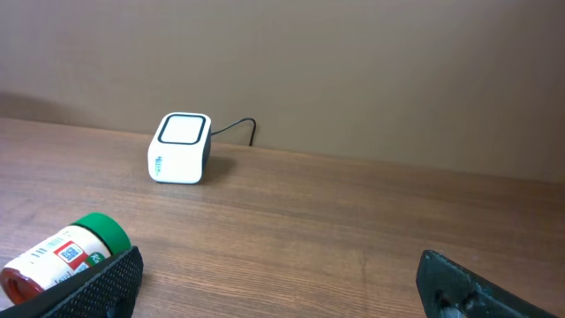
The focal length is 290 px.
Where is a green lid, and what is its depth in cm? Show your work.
Location: (97, 222)
Endpoints: (99, 238), (112, 219)
Size in the image = √((112 − 99)² + (238 − 219)²) = 23 px
Actual size ≈ 2.2 cm
Distance = focal length × actual size / size in the image = 290 × 2.2 / 23 = 27.7 cm
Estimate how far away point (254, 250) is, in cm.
35.9
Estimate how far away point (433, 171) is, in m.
0.599
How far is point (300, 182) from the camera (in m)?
0.519
